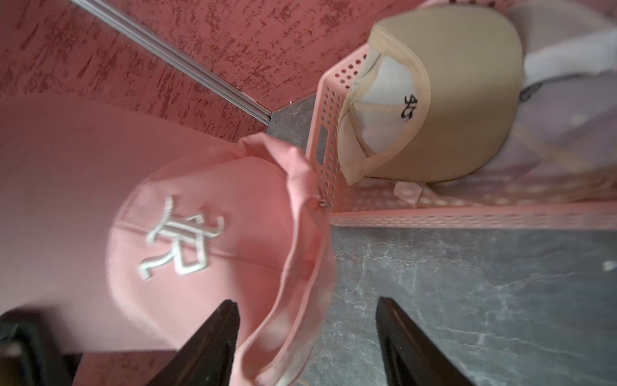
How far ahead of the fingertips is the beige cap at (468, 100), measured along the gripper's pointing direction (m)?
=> Approximately 0.19 metres.
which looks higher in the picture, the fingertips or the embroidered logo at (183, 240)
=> The embroidered logo at (183, 240).
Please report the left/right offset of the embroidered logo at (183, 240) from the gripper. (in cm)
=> Left 7 centimetres.
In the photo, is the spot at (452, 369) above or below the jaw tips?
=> Below.
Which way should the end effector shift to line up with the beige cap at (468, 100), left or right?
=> Right.
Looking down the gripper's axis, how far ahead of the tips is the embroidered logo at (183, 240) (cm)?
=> Approximately 4 centimetres.
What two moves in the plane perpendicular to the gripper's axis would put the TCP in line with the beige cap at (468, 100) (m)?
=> Right 0.17 metres, up 0.06 metres.
